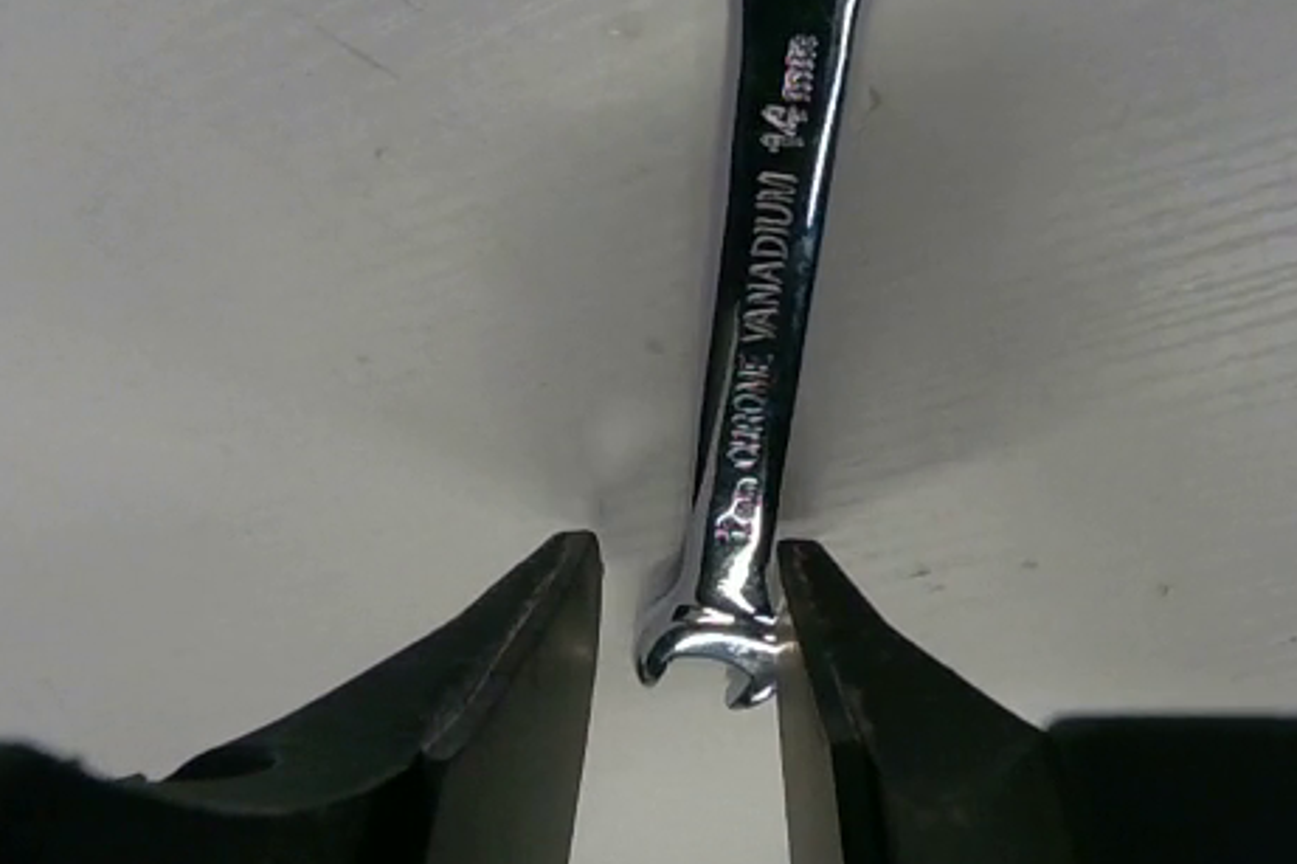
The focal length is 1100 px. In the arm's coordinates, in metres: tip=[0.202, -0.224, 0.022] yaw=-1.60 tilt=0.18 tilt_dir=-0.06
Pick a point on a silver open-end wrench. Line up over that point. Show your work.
Silver open-end wrench: pixel (777, 192)
Going straight down, the gripper lands at: (683, 542)
Offset right in the image ≈ 0.010 m
Offset up in the image ≈ 0.054 m
Image right, in the arm's axes = (cos(yaw), sin(yaw)) = (cos(-1.60), sin(-1.60)) = (-0.029, -1.000)
Image up, in the arm's axes = (-sin(yaw), cos(yaw)) = (1.000, -0.029)
Move = offset right × image right + offset up × image up = 0.010 × (-0.029, -1.000) + 0.054 × (1.000, -0.029) = (0.054, -0.012) m
Target = tip + move = (0.202, -0.224) + (0.054, -0.012) = (0.256, -0.236) m
Distance to move = √(0.054² + (-0.012)²) = 0.055 m
Lined up before the move (within 0.02 m)? 0.055 ≥ 0.02, so no
